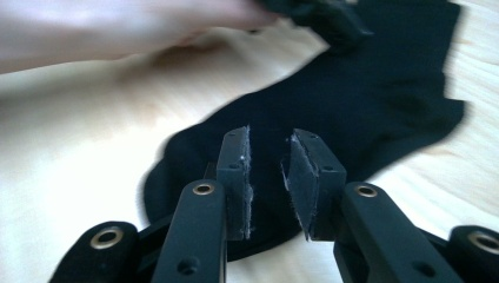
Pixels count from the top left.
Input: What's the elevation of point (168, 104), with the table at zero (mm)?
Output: 0 millimeters
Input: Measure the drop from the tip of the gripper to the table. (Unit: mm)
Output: 40 millimeters
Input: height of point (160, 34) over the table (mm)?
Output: 41 millimeters
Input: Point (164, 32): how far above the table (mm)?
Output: 42 millimeters
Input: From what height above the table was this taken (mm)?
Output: 140 millimeters
